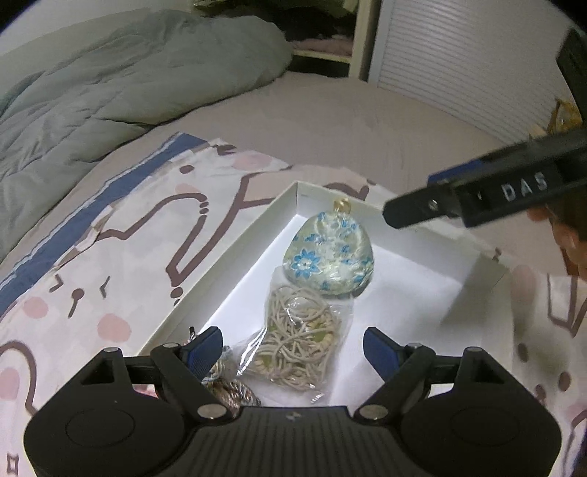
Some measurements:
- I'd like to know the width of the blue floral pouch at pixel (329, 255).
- 9.1cm
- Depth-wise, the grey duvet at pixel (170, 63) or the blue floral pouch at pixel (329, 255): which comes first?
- the blue floral pouch
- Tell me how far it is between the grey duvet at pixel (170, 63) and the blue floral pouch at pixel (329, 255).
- 75.5cm
